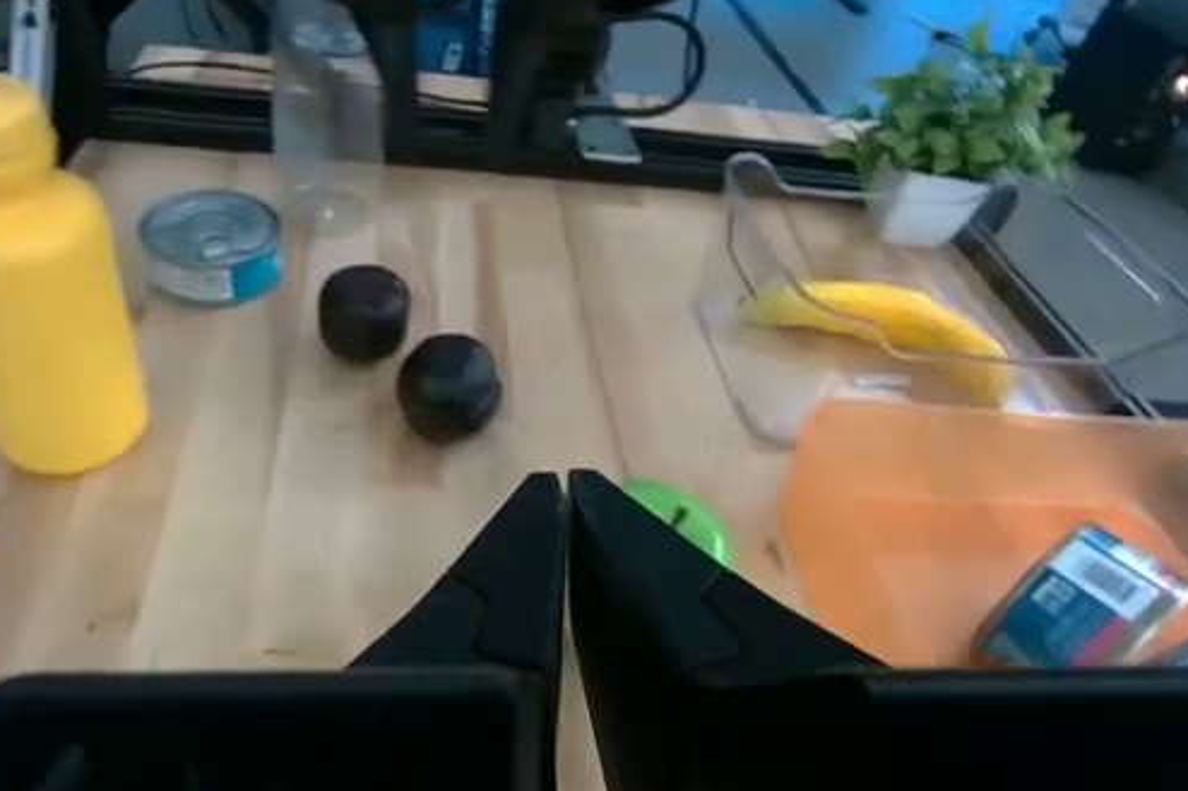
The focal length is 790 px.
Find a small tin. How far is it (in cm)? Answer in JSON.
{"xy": [210, 229], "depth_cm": 48.8}
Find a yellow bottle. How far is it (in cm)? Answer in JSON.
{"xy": [3, 232], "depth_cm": 29.4}
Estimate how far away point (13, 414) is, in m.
0.348
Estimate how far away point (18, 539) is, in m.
0.352
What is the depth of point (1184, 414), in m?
1.946
